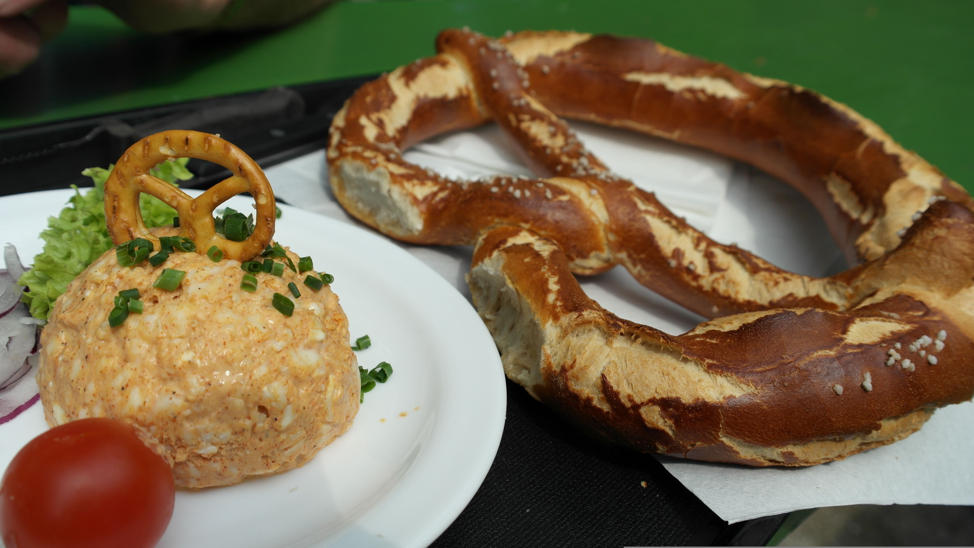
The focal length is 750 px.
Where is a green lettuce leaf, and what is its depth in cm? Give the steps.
Position in the image: (87, 236)
Endpoints: (22, 298), (186, 158)
Apparent size = √((186 − 22)² + (298 − 158)²) = 216 px
Real size ≈ 6.4 cm
Depth = focal length × real size / apparent size = 750 × 6.4 / 216 = 22.2 cm
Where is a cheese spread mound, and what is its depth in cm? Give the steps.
Position in the image: (204, 366)
Endpoints: (43, 337), (358, 392)
Apparent size = √((358 − 43)² + (392 − 337)²) = 320 px
Real size ≈ 7.7 cm
Depth = focal length × real size / apparent size = 750 × 7.7 / 320 = 18.0 cm
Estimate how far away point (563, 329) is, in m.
0.22
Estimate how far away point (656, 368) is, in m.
0.21
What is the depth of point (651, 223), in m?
0.27
